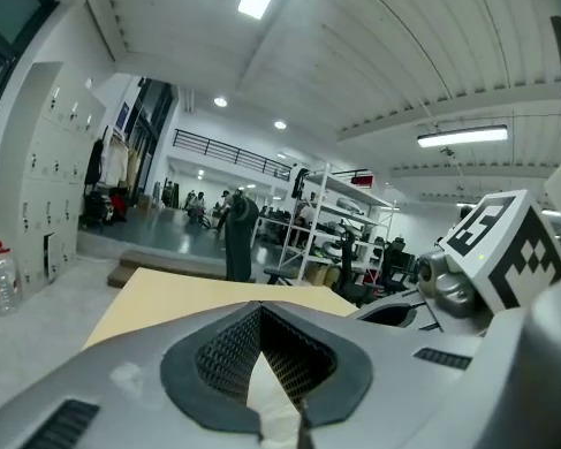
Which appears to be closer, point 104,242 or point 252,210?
point 252,210

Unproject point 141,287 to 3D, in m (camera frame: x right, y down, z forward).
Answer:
(-0.449, 0.215, 0.449)

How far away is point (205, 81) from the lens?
1763mm

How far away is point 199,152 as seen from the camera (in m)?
4.49

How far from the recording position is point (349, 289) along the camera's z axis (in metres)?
1.94

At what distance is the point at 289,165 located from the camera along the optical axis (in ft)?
18.17

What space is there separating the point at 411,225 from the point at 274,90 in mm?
5790

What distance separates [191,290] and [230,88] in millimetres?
2523

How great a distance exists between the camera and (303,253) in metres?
2.42

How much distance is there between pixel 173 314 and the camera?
15.81 inches

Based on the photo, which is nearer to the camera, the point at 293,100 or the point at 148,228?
the point at 293,100

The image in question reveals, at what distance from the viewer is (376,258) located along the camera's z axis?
617.1 centimetres

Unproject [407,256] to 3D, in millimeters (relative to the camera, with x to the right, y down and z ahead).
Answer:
(4217, 1067, 5227)

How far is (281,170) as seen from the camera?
213.47 inches

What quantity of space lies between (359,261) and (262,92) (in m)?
3.48

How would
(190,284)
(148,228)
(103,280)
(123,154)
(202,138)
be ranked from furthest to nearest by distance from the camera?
(202,138)
(148,228)
(123,154)
(103,280)
(190,284)

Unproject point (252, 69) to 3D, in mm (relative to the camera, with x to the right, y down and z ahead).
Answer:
(-262, -1755, 1543)

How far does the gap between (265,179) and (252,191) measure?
57.2cm

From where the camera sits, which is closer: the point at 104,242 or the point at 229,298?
the point at 229,298

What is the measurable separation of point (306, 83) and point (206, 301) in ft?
8.15

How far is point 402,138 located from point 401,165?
113.4 cm

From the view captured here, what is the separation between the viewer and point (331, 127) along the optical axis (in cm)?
275.5

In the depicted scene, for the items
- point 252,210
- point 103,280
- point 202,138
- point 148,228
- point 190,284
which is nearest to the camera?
point 190,284
